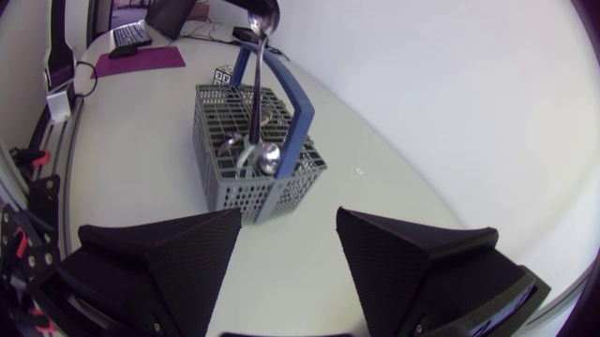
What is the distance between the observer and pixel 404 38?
57.8 cm

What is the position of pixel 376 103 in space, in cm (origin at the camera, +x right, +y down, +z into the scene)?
(31.5, -20.2, 73.0)

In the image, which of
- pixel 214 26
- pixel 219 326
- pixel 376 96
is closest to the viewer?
pixel 219 326

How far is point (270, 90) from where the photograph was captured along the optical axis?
1.295ft

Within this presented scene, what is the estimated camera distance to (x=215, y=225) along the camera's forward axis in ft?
0.245

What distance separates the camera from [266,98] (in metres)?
0.367

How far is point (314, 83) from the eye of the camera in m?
0.870

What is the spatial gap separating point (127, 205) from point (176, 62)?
57.7 centimetres

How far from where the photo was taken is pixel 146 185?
0.939 ft

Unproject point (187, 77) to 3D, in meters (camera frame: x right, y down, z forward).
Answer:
(-0.319, -0.249, 0.570)

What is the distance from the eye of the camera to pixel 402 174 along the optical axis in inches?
23.29

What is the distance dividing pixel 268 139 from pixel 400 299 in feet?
0.836

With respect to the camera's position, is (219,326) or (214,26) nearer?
(219,326)

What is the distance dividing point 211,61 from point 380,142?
0.684 meters

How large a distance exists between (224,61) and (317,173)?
0.682 m

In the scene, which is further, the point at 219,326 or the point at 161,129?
the point at 161,129

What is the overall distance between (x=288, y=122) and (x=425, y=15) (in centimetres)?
63.5

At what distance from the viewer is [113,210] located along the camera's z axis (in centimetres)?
23.1

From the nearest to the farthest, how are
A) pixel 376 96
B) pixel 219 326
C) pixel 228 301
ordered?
pixel 219 326 → pixel 228 301 → pixel 376 96

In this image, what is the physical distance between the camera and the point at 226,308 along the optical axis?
20.9 cm

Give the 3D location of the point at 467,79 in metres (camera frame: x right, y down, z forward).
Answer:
(0.538, -0.242, 0.453)

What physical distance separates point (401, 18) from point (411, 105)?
321 mm

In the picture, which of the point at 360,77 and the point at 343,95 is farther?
the point at 343,95
